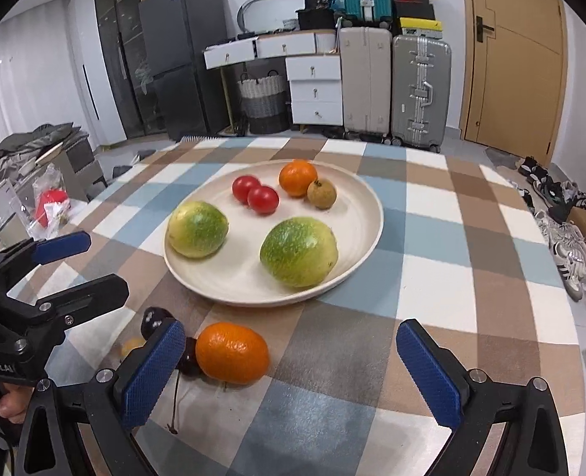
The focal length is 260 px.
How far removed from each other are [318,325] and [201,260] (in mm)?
121

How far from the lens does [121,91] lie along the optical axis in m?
1.988

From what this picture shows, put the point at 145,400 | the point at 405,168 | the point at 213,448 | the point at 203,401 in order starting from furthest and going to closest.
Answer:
1. the point at 405,168
2. the point at 203,401
3. the point at 213,448
4. the point at 145,400

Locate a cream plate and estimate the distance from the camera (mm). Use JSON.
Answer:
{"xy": [359, 207], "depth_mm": 249}

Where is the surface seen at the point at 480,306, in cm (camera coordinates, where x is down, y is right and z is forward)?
(5.2, 15.0, 16.0)

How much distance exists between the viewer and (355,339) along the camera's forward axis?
15.8cm

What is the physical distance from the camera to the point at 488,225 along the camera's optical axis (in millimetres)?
228

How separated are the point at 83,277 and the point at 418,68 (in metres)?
2.007

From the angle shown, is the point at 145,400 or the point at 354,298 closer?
the point at 145,400

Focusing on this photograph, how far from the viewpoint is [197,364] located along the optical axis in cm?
13.9

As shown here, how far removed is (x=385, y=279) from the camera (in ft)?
0.633

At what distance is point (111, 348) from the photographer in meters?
0.157

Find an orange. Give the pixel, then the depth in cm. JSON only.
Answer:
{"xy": [232, 352], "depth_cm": 12.5}

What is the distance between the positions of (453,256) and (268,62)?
2.055 metres

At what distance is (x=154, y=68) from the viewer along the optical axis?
1636 mm

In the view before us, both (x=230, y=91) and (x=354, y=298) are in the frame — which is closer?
(x=354, y=298)

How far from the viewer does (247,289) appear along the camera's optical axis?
193mm

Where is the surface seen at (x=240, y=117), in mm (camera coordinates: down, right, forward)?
(-1031, -443, 1996)

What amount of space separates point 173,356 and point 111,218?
0.321 metres
